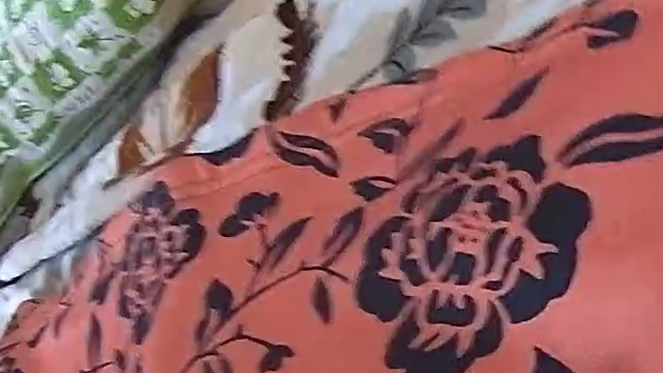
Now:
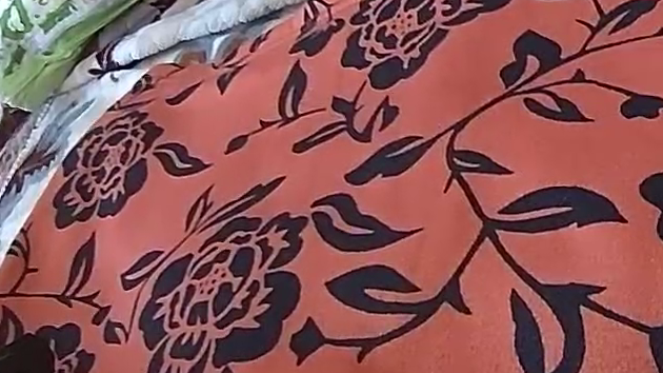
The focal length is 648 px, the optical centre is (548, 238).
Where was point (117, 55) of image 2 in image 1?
[1, 274]
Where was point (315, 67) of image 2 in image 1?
[104, 317]
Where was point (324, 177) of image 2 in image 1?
out of view
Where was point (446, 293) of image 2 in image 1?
out of view
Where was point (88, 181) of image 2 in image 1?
out of view
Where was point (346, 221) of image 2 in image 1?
out of view
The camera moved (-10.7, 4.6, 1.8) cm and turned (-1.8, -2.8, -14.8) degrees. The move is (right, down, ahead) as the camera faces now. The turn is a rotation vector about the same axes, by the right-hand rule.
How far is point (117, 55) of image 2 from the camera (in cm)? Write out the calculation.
Match in image 1: (1, 274)
Lens distortion: too large to triangulate
Estimated depth ≈ 43.3 cm
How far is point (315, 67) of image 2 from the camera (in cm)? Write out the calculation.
Match in image 1: (104, 317)
Lens distortion: too large to triangulate
Estimated depth ≈ 25.0 cm
